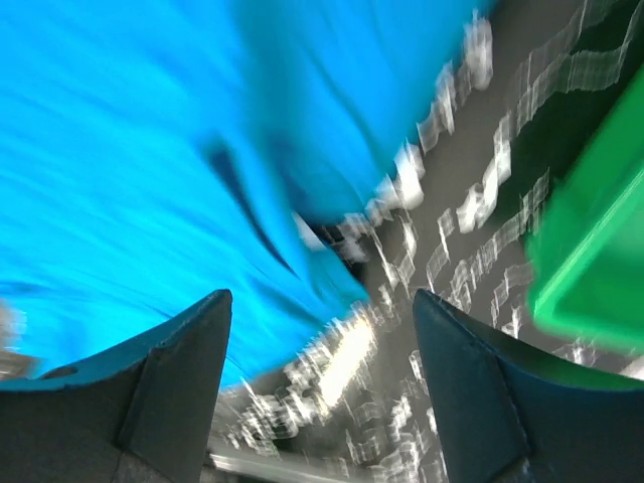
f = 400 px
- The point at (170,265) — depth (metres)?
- 0.297 metres
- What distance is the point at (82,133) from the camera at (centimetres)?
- 24.4 centimetres
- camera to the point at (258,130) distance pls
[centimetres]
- 23.7 centimetres
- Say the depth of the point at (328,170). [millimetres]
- 249 millimetres
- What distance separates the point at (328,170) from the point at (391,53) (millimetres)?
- 76 millimetres
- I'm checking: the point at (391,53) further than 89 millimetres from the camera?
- yep
